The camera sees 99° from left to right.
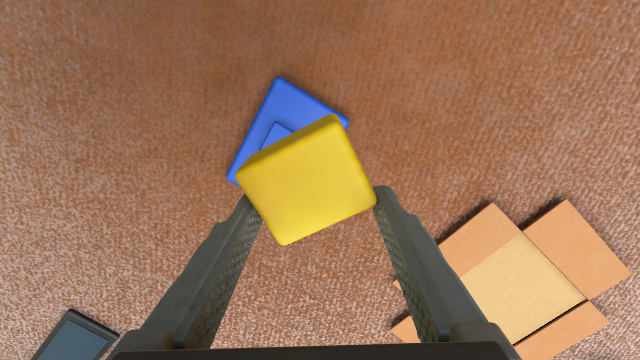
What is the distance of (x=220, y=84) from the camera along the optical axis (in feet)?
0.936

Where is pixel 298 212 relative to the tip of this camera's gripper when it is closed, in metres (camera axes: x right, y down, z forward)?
(-0.010, 0.004, -0.024)

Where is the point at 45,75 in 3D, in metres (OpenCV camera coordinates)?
(-0.283, -0.108, 0.283)

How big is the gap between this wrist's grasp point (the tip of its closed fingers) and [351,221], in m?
0.183

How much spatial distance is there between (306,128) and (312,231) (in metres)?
0.056

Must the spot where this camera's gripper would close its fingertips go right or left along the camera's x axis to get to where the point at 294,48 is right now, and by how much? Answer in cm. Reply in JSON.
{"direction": "left", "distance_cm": 2.4}

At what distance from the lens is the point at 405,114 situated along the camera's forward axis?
29.6 cm

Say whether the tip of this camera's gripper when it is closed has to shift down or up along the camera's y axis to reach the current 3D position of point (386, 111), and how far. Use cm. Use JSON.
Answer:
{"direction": "up", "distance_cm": 8.6}

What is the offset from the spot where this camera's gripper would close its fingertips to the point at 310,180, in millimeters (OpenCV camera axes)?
(-3, -13, -31)

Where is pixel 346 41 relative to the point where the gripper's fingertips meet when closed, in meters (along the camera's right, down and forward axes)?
(0.028, -0.150, 0.103)

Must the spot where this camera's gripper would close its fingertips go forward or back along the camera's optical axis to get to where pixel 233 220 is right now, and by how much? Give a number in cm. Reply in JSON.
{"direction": "back", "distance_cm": 3.7}

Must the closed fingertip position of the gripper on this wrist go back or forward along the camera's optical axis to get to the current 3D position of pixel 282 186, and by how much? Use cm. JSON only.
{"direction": "back", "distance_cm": 2.9}

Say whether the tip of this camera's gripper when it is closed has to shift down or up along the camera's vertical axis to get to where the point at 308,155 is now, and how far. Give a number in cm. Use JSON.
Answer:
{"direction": "up", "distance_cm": 2.5}

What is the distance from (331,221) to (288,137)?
2.04 inches

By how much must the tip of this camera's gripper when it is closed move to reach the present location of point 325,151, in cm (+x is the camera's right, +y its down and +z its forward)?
(0.4, -2.7, -3.6)

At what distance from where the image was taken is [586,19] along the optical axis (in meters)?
0.264

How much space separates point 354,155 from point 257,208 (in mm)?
57

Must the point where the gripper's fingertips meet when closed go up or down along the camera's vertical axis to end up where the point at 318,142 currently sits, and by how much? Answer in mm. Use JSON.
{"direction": "up", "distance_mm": 31}

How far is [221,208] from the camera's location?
1.103 feet

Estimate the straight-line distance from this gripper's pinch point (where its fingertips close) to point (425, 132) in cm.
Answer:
19.0
